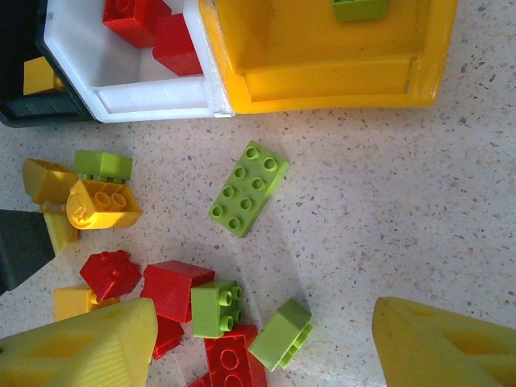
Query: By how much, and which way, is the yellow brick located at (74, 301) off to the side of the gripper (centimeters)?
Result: From here, 14.7 centimeters to the left.
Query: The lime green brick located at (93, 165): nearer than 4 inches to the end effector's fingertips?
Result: No
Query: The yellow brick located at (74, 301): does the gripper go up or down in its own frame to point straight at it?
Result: Move the gripper down.
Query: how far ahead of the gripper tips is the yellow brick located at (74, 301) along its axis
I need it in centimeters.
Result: 11.5 centimeters more.
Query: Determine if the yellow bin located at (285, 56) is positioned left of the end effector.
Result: No
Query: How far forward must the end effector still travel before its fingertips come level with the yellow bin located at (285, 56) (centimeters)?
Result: Around 17.8 centimeters to go.
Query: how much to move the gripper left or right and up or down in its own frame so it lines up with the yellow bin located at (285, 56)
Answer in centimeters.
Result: It's 1.7 centimeters to the right and 6.2 centimeters up.
